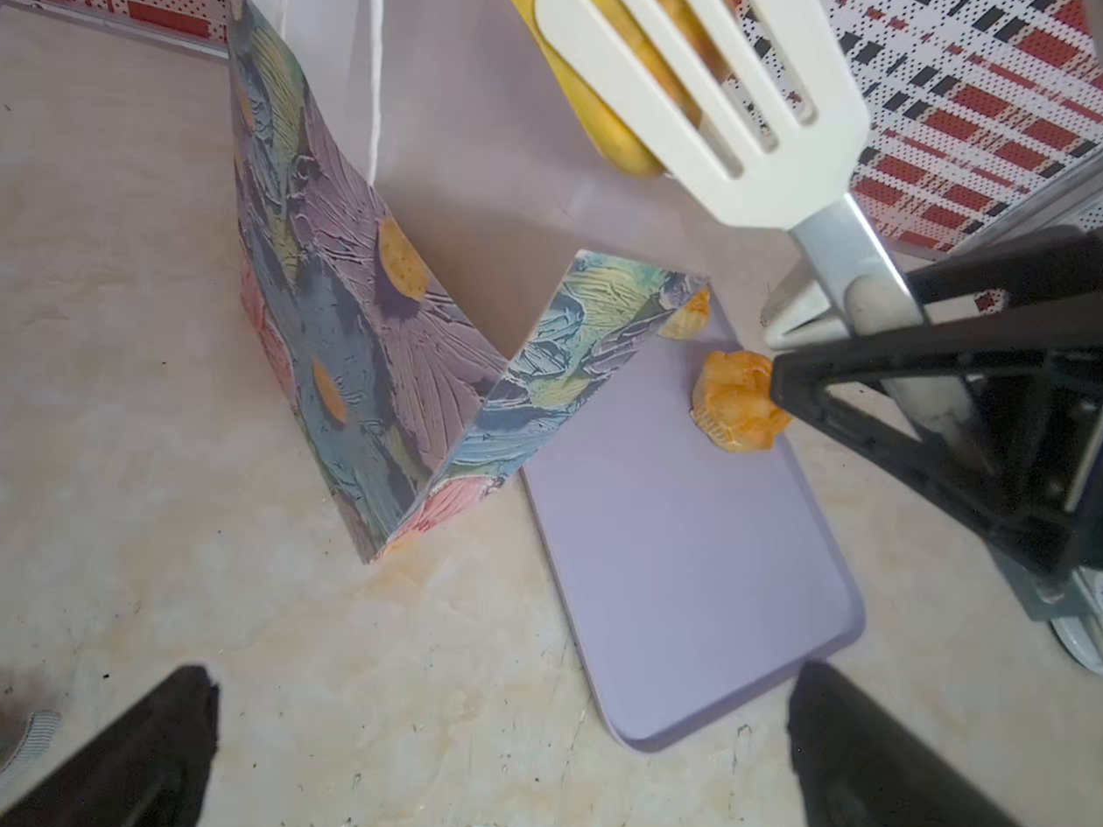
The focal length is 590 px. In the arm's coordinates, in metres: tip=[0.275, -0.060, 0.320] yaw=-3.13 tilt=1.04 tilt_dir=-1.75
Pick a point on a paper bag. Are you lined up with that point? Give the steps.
Paper bag: pixel (434, 378)
Where the gripper would land if lowered straight down: (340, 736)
Error right in the picture ≈ 0.002 m
Error up in the picture ≈ 0.098 m
Picture right, in the arm's axes = (cos(yaw), sin(yaw)) = (cos(-3.13), sin(-3.13)) = (-1.000, -0.012)
Picture up, in the arm's axes = (-sin(yaw), cos(yaw)) = (0.012, -1.000)
Move = error right × picture right + error up × picture up = 0.002 × (-1.000, -0.012) + 0.098 × (0.012, -1.000) = (-0.001, -0.098) m
New position = tip + move = (0.275, -0.060) + (-0.001, -0.098) = (0.274, -0.158) m
Distance to move = √((-0.001)² + (-0.098)²) = 0.098 m
Lined up (within 0.02 m)? 0.098 ≥ 0.02, so no
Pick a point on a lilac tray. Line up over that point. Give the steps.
Lilac tray: pixel (703, 578)
Where the gripper would land if lowered straight down: (340, 736)
Error right in the picture ≈ 0.269 m
Error up in the picture ≈ 0.099 m
Picture right, in the arm's axes = (cos(yaw), sin(yaw)) = (cos(-3.13), sin(-3.13)) = (-1.000, -0.012)
Picture up, in the arm's axes = (-sin(yaw), cos(yaw)) = (0.012, -1.000)
Move = error right × picture right + error up × picture up = 0.269 × (-1.000, -0.012) + 0.099 × (0.012, -1.000) = (-0.268, -0.102) m
New position = tip + move = (0.275, -0.060) + (-0.268, -0.102) = (0.007, -0.162) m
Distance to move = √((-0.268)² + (-0.102)²) = 0.287 m
Lined up before the move (within 0.02 m)? 0.287 ≥ 0.02, so no
